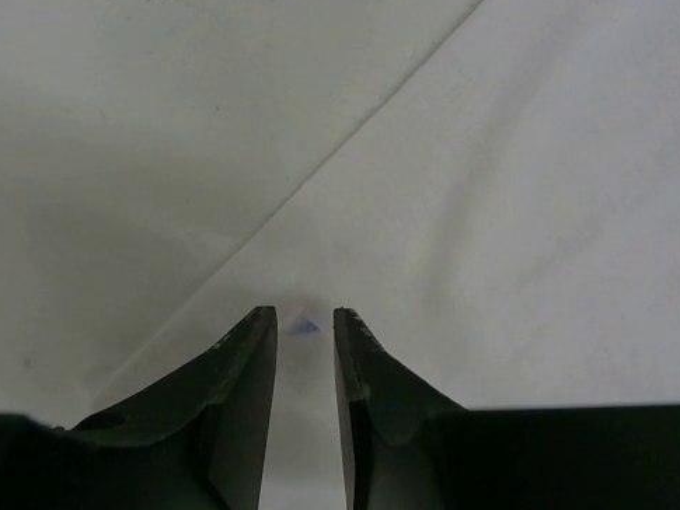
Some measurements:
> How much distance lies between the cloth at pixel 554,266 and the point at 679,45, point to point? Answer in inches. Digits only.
3.0
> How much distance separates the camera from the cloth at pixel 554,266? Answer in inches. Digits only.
6.8
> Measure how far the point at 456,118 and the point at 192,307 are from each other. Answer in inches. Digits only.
3.9
